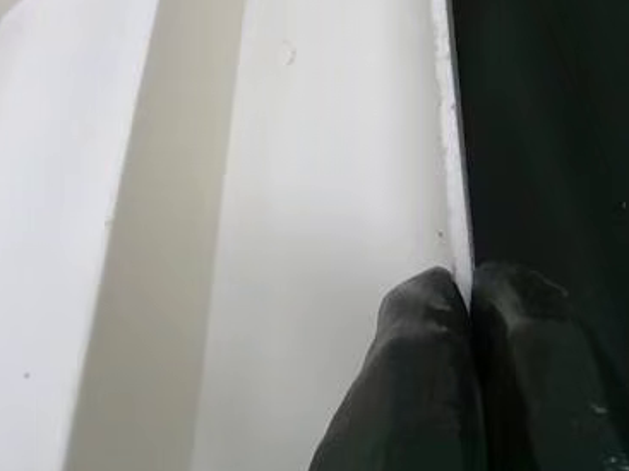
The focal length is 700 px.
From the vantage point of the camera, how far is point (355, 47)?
0.184 meters

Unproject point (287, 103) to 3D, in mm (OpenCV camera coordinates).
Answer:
(-6, -33, 179)

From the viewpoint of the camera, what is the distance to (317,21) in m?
0.196

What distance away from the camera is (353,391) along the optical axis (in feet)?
0.249

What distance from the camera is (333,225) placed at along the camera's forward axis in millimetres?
158

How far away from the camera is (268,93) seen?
0.183 meters

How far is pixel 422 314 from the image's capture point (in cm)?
7.9

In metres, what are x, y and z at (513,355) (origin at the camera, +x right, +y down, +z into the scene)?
(0.020, 0.012, 0.069)

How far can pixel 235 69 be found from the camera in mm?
191

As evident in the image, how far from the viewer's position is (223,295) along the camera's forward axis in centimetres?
16.2

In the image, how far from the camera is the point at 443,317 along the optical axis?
0.079 meters

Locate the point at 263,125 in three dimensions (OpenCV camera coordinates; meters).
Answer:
(-0.012, -0.027, 0.179)
